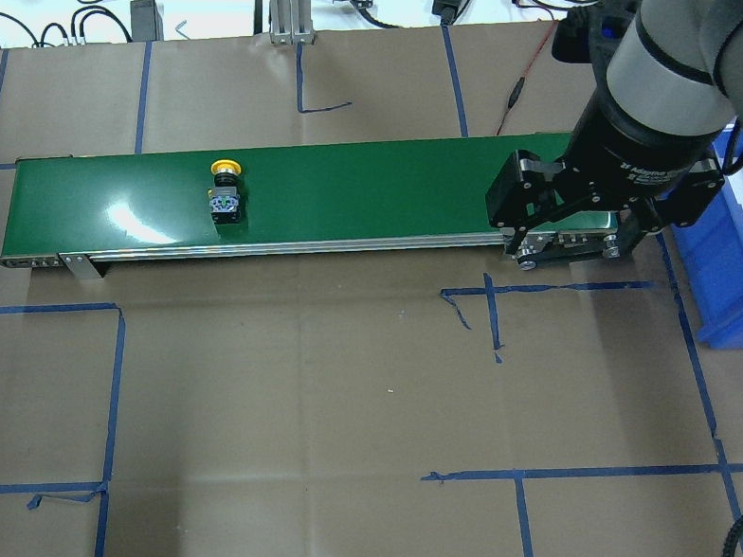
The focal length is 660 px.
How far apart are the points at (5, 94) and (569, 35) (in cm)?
90.9
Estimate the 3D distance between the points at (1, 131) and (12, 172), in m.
0.095
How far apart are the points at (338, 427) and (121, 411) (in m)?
0.273
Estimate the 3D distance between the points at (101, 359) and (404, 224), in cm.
42.9
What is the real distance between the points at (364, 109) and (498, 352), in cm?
42.6
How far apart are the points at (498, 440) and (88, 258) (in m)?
0.570
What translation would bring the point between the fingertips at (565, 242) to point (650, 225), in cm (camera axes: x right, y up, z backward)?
4.5, 0.7, 4.7
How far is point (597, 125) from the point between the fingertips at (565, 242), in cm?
15.7
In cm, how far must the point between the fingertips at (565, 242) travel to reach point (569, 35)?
16.9
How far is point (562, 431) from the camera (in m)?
0.796
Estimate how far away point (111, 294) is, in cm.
90.5
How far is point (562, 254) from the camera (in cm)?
84.7
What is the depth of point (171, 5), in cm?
123.0
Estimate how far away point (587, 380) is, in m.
0.822
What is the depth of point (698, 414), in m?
0.798
